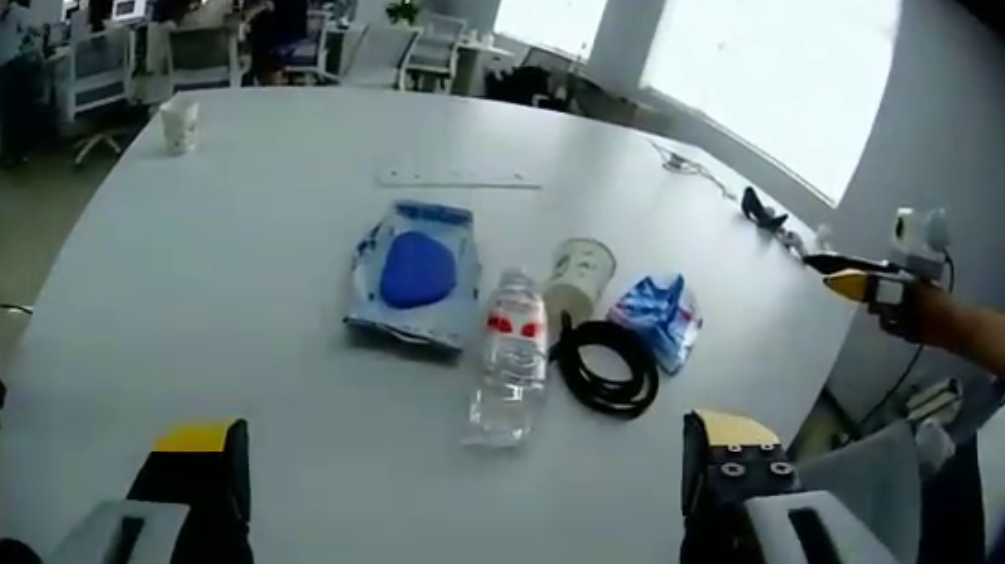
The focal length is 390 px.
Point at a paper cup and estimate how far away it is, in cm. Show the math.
Pixel: (579, 281)
Opposite edges: (549, 276), (597, 300)
Size in pixels = √((597 - 549)² + (300 - 276)²) = 54 px
True size ≈ 5.4 cm
Depth = focal length × true size / size in pixels = 390 × 5.4 / 54 = 39.0 cm
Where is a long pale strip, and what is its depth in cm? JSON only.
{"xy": [460, 185], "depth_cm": 61.0}
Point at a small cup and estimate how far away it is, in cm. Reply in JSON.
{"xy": [181, 128], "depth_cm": 48.9}
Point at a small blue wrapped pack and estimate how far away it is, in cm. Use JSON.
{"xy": [659, 319], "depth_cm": 37.7}
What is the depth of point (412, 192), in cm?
55.1
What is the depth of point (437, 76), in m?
3.266
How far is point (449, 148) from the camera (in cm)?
73.3
